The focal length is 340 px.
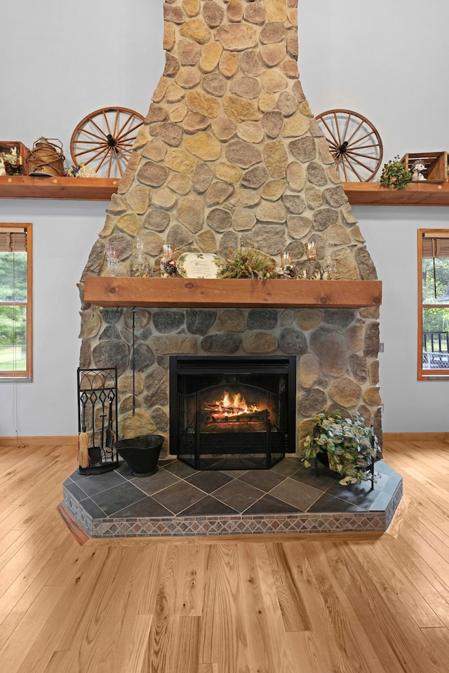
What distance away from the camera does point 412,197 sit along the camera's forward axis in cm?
313

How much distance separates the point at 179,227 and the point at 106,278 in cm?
72

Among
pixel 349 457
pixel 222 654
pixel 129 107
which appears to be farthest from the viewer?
pixel 129 107

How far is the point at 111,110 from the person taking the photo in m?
3.14

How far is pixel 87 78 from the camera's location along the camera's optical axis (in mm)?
3137

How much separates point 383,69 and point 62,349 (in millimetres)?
4086

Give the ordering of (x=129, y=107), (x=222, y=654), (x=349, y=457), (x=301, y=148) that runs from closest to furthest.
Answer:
1. (x=222, y=654)
2. (x=349, y=457)
3. (x=301, y=148)
4. (x=129, y=107)

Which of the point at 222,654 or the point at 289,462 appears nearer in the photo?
the point at 222,654

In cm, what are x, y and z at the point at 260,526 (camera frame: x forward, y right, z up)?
(185, 20, -104)

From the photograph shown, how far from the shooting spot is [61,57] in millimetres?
3123

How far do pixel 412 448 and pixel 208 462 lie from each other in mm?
2003

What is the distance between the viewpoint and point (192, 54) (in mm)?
2471

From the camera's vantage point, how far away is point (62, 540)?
1828mm

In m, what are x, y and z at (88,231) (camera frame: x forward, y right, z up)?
(3.20, -1.29, 0.99)

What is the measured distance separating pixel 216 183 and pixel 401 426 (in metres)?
2.86

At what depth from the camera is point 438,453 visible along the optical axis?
3.05 meters

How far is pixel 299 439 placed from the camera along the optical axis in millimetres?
2588

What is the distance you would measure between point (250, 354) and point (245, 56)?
2188mm

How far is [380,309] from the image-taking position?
3.38 m

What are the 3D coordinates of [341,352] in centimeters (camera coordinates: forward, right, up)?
(262, 90, -12)

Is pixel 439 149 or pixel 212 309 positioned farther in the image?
pixel 439 149

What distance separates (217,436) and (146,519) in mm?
855

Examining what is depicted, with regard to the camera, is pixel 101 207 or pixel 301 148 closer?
pixel 301 148
